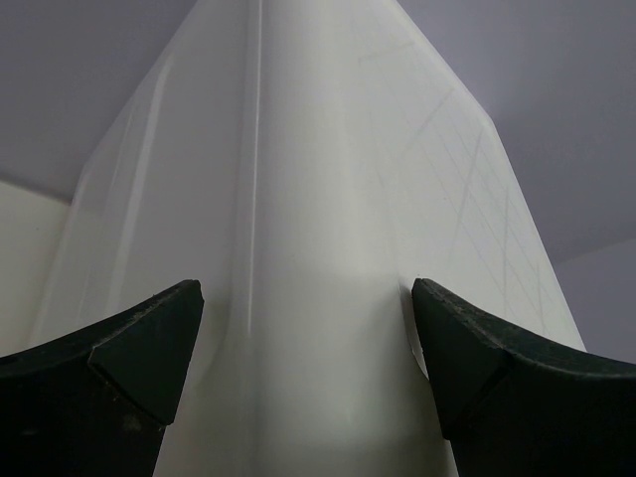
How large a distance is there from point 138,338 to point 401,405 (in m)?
0.09

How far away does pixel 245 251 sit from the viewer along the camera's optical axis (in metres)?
0.15

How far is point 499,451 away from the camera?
0.08 m

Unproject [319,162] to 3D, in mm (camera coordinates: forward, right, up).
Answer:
(155, 0, 33)

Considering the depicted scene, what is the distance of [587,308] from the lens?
0.75m

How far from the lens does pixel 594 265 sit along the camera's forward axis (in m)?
0.76

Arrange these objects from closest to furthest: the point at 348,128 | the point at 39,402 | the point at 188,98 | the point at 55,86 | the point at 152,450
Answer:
the point at 39,402, the point at 152,450, the point at 348,128, the point at 188,98, the point at 55,86

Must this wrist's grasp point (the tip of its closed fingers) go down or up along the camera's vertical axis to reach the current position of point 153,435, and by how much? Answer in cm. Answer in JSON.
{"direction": "down", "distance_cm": 3.8}

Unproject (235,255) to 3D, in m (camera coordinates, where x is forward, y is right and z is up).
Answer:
(0.153, -0.034, -0.005)

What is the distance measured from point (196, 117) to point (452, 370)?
0.656ft

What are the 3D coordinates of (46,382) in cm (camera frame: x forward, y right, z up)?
(6.7, -4.8, -2.4)

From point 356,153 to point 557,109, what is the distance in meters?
0.43

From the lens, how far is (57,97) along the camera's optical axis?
36.9 cm

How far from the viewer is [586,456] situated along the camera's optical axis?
5.7 cm

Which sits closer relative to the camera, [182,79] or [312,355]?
[312,355]

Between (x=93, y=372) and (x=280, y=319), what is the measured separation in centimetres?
5.5

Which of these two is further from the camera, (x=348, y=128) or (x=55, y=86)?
(x=55, y=86)

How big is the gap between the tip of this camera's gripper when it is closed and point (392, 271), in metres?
0.04

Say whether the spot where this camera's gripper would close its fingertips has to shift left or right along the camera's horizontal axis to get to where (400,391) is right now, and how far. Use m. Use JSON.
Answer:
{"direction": "right", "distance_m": 0.033}

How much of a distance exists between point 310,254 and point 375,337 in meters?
0.04

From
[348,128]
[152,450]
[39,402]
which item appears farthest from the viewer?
[348,128]

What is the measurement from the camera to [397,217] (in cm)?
18.1

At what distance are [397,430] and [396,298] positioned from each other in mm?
49

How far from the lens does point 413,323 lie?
156 mm

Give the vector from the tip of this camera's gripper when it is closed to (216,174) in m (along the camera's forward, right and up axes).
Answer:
(0.039, -0.045, 0.050)

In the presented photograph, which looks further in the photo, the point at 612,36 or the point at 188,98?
the point at 612,36

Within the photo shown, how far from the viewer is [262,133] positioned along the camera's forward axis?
167mm
